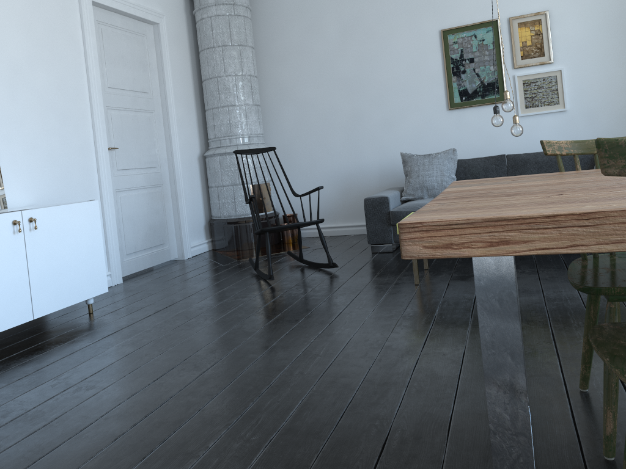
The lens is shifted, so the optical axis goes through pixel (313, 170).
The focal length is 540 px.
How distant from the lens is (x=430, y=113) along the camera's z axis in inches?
217

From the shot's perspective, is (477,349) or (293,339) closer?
(477,349)

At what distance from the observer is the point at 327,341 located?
2.49 meters

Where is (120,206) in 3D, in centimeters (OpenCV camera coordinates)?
(-167, 31, 466)

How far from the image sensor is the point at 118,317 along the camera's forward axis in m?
3.32

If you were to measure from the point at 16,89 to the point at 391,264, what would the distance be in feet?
9.66

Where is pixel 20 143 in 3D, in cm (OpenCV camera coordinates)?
(-201, -19, 369)

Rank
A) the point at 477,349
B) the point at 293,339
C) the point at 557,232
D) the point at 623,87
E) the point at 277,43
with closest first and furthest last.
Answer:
the point at 557,232 < the point at 477,349 < the point at 293,339 < the point at 623,87 < the point at 277,43

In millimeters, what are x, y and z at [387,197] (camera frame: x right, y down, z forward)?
(633, 230, 4548)

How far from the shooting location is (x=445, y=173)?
15.9ft

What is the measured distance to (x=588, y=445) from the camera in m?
1.44

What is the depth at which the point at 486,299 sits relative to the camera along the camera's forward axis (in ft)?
3.61

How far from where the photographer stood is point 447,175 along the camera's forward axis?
4.84 meters

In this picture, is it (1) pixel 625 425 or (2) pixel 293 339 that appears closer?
(1) pixel 625 425

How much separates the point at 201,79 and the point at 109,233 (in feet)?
7.45

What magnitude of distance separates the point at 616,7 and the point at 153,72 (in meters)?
4.38

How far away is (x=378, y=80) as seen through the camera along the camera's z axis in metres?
5.69

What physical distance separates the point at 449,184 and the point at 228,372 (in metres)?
3.10

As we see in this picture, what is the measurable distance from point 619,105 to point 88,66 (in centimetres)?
467

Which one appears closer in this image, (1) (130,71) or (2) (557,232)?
(2) (557,232)

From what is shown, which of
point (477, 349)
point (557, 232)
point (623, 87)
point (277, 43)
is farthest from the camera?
point (277, 43)

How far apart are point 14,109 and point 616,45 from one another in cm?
503

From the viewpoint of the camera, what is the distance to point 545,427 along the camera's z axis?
1.55m
